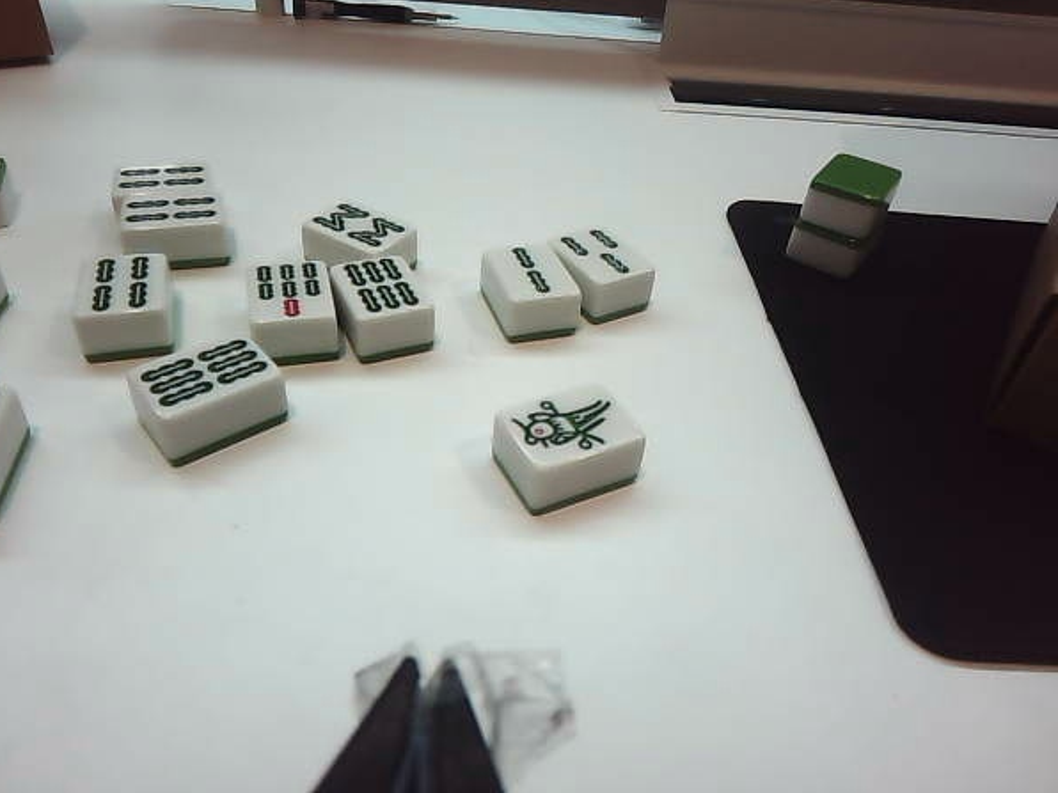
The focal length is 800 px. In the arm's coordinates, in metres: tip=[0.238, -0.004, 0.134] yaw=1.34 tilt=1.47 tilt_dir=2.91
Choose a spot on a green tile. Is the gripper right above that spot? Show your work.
Green tile: pixel (858, 180)
Going straight down, the gripper lands: below the picture
Gap right in the picture ≈ 0.176 m
Gap up in the picture ≈ 0.313 m
Picture right, in the arm's axes = (cos(yaw), sin(yaw)) = (cos(1.34), sin(1.34)) = (0.229, 0.973)
Picture up, in the arm's axes = (-sin(yaw), cos(yaw)) = (-0.973, 0.229)
Move = gap right * picture right + gap up * picture up = 0.176 * (0.229, 0.973) + 0.313 * (-0.973, 0.229) = (-0.264, 0.243) m
Target = tip + move = (0.238, -0.004) + (-0.264, 0.243) = (-0.026, 0.239) m
Length of the move = sqrt((-0.264)^2 + 0.243^2) = 0.359 m
Lined up (within 0.02 m)? 0.359 >= 0.02, so no
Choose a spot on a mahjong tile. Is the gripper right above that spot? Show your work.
Mahjong tile: pixel (203, 398)
Going straight down, the gripper lands: below the picture
Gap right in the picture ≈ -0.089 m
Gap up in the picture ≈ 0.159 m
Picture right, in the arm's axes = (cos(yaw), sin(yaw)) = (cos(1.34), sin(1.34)) = (0.229, 0.973)
Picture up, in the arm's axes = (-sin(yaw), cos(yaw)) = (-0.973, 0.229)
Move = gap right * picture right + gap up * picture up = -0.089 * (0.229, 0.973) + 0.159 * (-0.973, 0.229) = (-0.175, -0.050) m
Target = tip + move = (0.238, -0.004) + (-0.175, -0.050) = (0.063, -0.054) m
Length of the move = sqrt((-0.175)^2 + (-0.050)^2) = 0.182 m
Lined up (within 0.02 m)? 0.182 >= 0.02, so no
